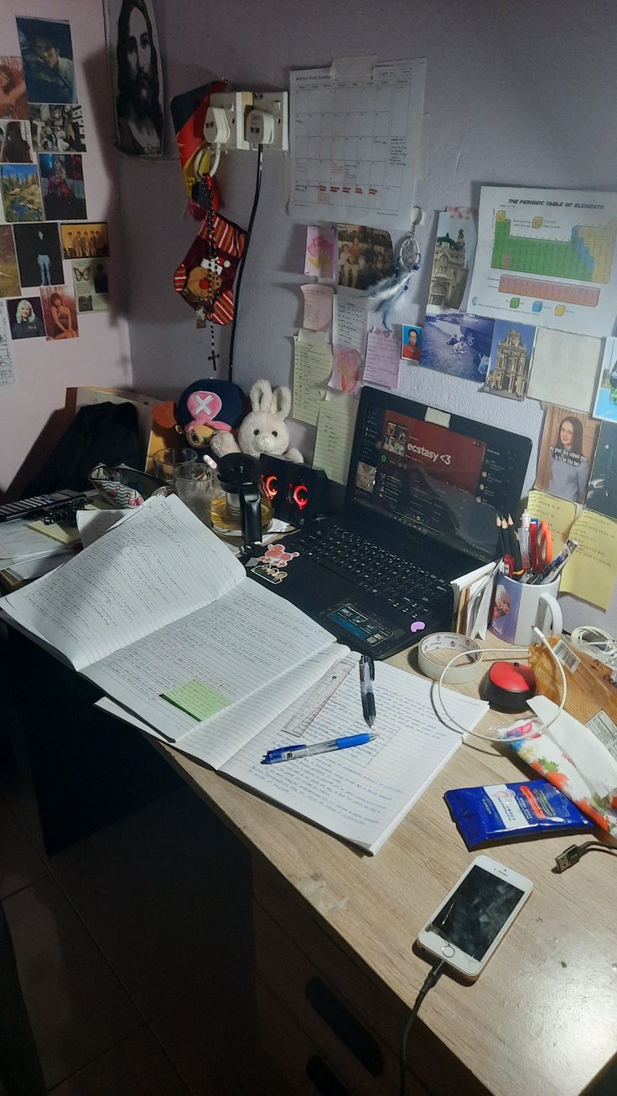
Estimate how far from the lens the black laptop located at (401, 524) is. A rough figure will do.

Around 131 centimeters.

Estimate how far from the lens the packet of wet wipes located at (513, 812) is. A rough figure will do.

Around 93 centimeters.

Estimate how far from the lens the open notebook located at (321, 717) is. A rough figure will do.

Around 105 centimeters.

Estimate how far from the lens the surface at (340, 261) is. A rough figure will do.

Around 131 centimeters.

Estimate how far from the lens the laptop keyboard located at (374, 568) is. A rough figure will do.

Around 126 centimeters.

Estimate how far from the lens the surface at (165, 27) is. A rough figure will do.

Around 149 centimeters.

